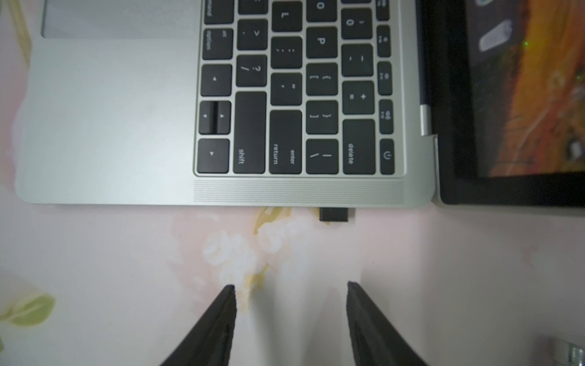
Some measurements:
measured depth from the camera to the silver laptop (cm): 10.6
